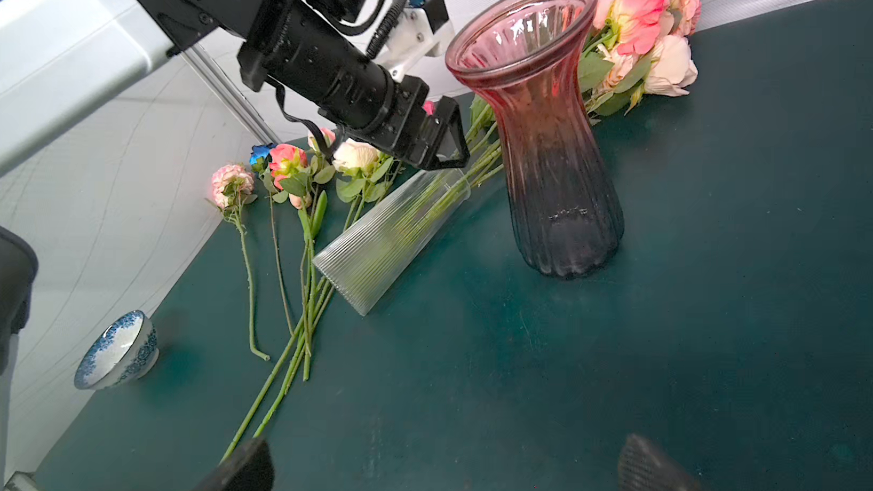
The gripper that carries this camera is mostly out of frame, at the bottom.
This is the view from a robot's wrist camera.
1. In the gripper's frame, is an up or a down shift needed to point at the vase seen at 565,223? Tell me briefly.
It's down.
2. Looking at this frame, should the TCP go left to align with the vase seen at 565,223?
No.
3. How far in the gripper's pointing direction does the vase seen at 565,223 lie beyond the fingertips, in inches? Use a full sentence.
The forward distance from the fingertips along the gripper's pointing direction to the vase seen at 565,223 is 8.7 in.
